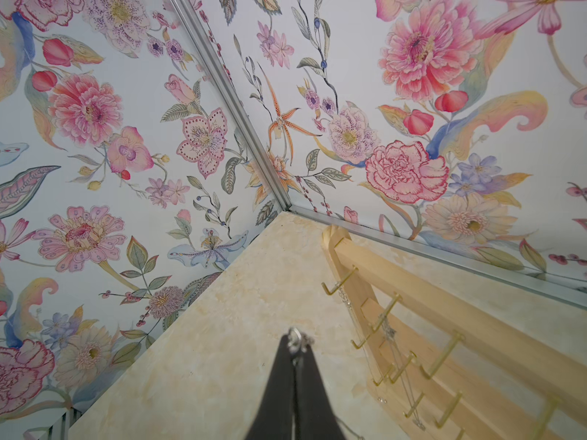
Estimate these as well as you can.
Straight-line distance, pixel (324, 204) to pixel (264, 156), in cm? 23.6 centimeters or so.
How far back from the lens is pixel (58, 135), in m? Around 0.486 meters.
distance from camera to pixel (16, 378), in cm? Somewhere near 52.9 centimeters.
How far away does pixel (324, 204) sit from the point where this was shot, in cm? Pixel (324, 204) sits about 70.4 centimeters away.
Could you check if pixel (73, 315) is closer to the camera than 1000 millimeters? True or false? True
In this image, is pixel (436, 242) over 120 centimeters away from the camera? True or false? False
